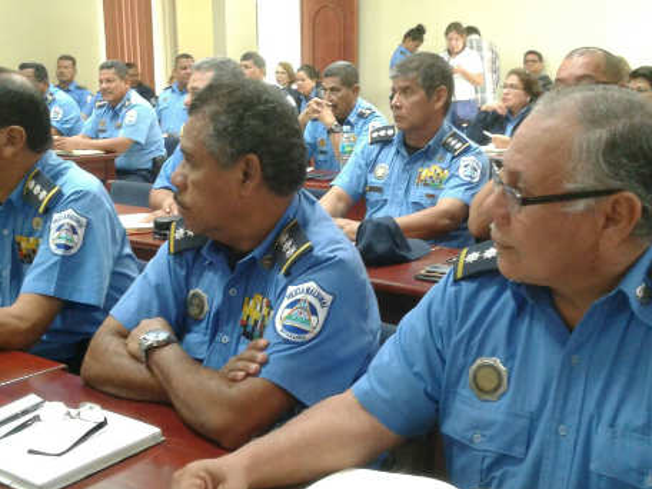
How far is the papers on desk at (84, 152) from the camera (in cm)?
595.3
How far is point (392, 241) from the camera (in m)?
2.664
